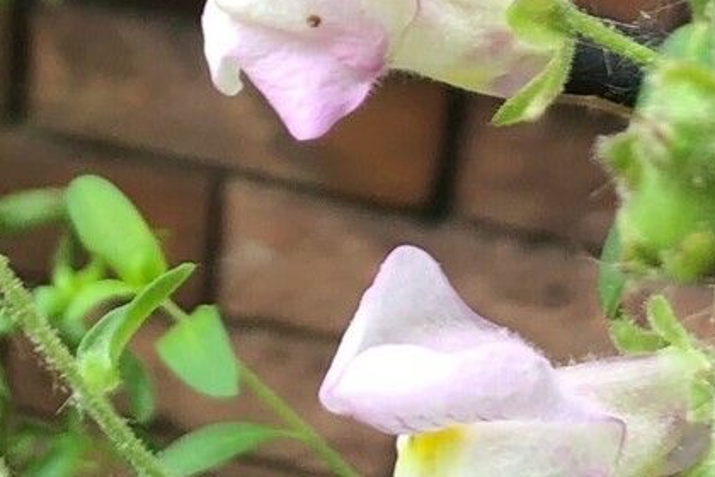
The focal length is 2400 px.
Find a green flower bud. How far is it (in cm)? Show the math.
Position in the image: (690, 176)
Edge pixels: (686, 281), (693, 62)
Size in the image = √((693 - 686)² + (281 - 62)²) = 219 px
Actual size ≈ 1.4 cm
Distance = focal length · actual size / size in the image = 2400 · 1.4 / 219 = 15.3 cm
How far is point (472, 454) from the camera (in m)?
0.182
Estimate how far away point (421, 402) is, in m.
0.177
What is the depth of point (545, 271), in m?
0.349
